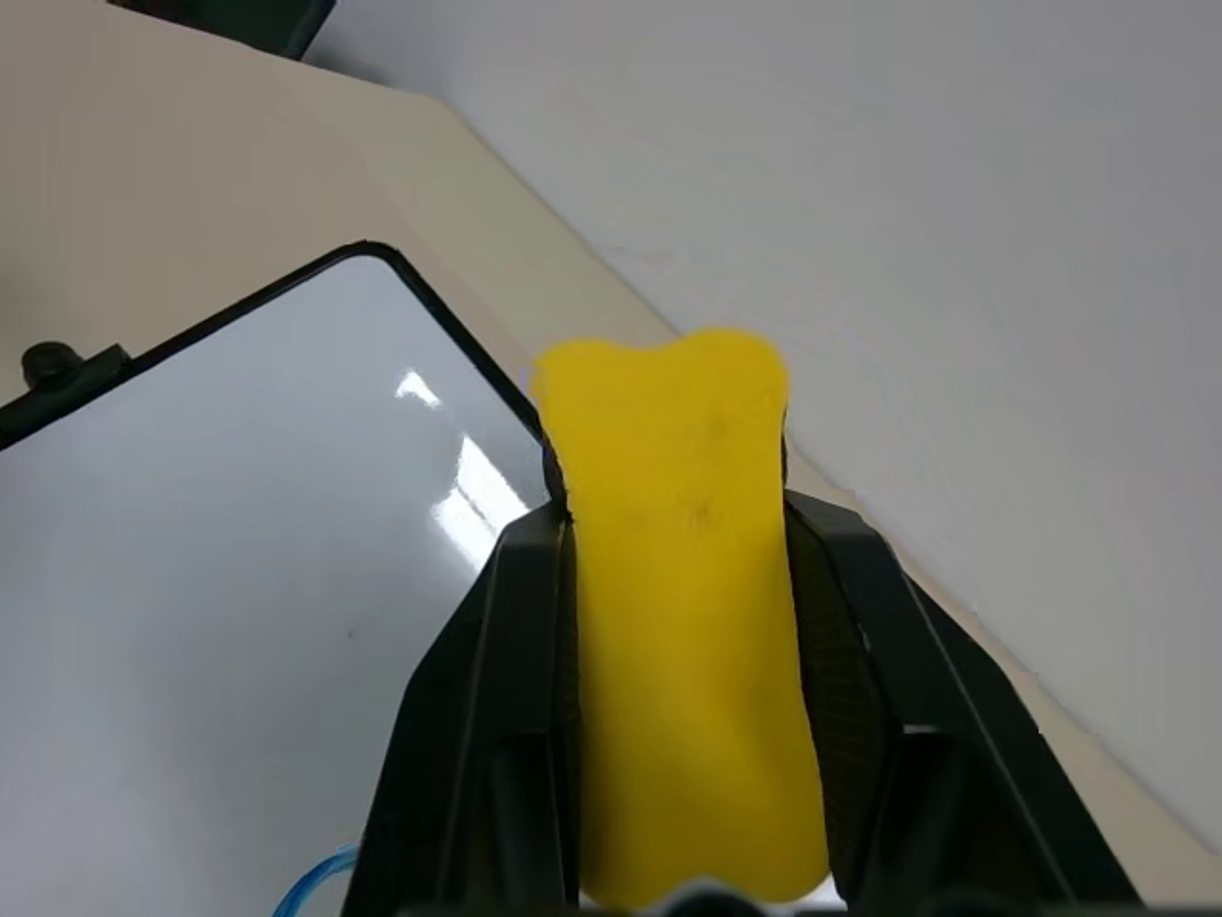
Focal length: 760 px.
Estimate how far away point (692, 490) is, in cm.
9.2
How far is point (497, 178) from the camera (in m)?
0.74
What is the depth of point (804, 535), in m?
0.09
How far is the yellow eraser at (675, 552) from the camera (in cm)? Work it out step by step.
Real size ≈ 6.4 cm
Edge pixels: (658, 347), (702, 876)
Size in the image = √((702 − 658)² + (876 − 347)²) = 531 px
Distance from the camera = focal length × real size ÷ size in the image = 760 × 6.4 ÷ 531 = 9.2 cm
